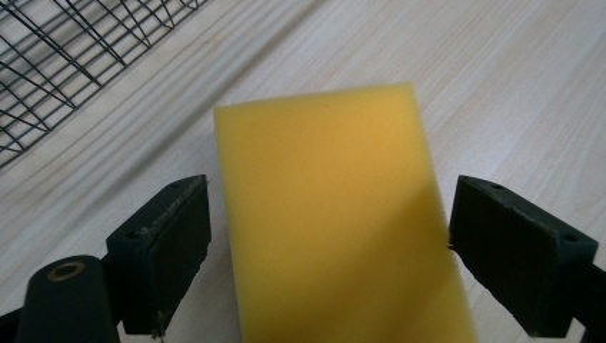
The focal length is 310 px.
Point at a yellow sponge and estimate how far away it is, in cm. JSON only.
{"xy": [339, 213], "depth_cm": 8.6}
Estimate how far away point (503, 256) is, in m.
0.07
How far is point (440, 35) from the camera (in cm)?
14.7
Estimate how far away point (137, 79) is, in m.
0.13
